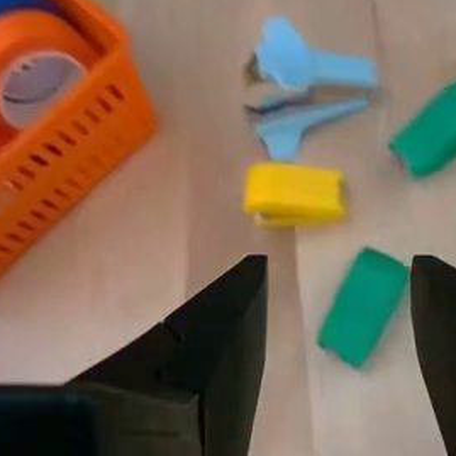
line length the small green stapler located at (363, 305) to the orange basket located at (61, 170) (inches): 6
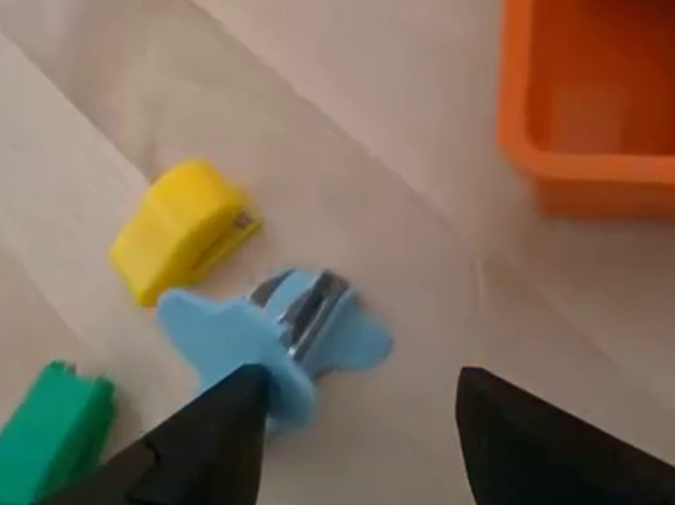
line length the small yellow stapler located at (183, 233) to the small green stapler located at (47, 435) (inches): 2
